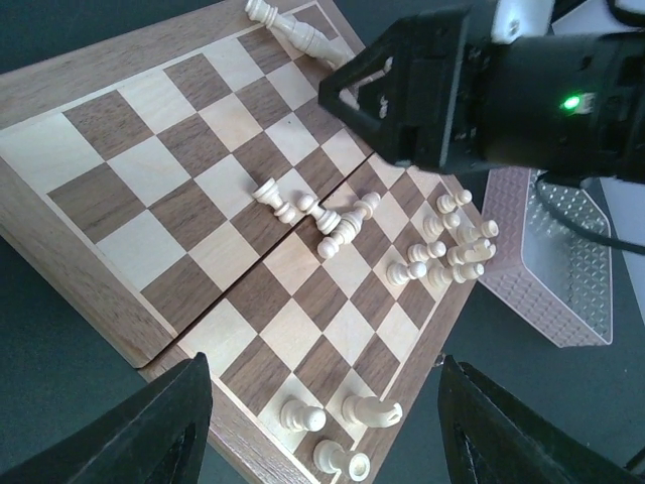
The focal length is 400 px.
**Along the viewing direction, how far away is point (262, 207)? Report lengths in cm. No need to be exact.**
The depth is 24 cm.

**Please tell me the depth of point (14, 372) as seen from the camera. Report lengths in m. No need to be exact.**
The camera is 0.17 m from point (14, 372).

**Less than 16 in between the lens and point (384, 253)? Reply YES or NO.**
YES

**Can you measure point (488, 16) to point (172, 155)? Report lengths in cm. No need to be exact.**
16 cm

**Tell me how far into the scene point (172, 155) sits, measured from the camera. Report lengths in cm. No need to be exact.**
Maybe 21 cm.

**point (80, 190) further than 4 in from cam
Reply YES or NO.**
YES

